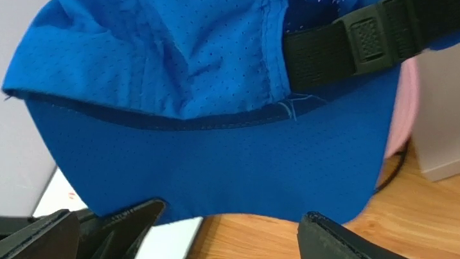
Input: Are the gripper fingertips closer than 0.05 meters to the brim seen at (215,166)? Return a boolean.
Output: false
